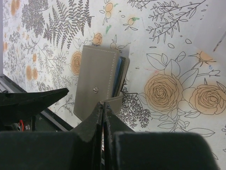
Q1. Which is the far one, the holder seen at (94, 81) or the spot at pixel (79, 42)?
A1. The spot at pixel (79, 42)

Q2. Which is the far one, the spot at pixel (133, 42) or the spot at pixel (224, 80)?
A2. The spot at pixel (133, 42)

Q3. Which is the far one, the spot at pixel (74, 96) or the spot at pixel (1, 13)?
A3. The spot at pixel (1, 13)

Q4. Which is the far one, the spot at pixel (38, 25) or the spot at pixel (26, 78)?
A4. The spot at pixel (26, 78)

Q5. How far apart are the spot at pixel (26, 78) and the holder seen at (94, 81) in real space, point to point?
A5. Approximately 29.4 centimetres

